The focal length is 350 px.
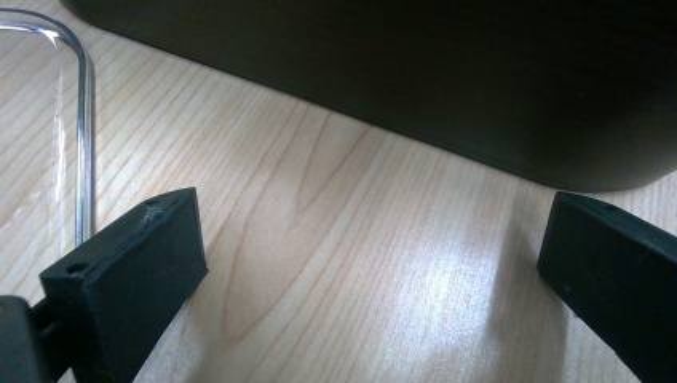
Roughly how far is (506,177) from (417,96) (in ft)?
0.128

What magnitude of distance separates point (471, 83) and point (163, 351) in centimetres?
10.0

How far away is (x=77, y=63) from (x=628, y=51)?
162 millimetres

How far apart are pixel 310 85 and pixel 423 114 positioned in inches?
1.44

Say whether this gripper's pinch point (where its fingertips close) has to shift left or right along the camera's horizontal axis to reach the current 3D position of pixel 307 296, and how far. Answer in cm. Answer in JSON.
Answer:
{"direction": "left", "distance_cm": 1.8}

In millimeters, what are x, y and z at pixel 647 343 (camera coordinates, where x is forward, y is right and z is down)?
(62, 55, 27)

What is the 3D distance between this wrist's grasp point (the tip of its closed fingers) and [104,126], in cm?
9.2

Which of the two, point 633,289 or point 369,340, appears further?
point 369,340

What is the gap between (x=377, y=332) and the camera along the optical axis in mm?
88

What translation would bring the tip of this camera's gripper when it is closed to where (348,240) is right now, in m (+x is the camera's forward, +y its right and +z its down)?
(-0.016, -0.007, 0.006)

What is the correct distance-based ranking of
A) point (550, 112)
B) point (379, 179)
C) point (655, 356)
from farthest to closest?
point (379, 179), point (550, 112), point (655, 356)

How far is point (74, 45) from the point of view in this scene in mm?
128

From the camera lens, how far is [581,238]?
2.84 inches

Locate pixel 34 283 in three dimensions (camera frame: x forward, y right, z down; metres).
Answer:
(0.092, -0.081, 0.024)

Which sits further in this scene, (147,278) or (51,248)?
(51,248)

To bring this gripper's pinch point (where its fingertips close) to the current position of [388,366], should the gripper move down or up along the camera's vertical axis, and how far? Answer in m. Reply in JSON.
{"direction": "down", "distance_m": 0.035}

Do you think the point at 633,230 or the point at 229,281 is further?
the point at 229,281

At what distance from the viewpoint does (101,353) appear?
55mm

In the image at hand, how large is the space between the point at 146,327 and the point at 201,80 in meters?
0.088

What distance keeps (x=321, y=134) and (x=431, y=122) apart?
35 millimetres

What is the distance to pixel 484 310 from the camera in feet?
0.295

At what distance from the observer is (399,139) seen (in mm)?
112

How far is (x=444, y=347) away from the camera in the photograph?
0.283 feet

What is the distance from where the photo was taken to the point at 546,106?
0.262ft

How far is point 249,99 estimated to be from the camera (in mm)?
118

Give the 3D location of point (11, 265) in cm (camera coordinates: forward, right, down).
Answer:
(9.4, -8.9, 2.0)

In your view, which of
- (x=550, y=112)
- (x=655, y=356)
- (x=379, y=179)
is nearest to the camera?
(x=655, y=356)
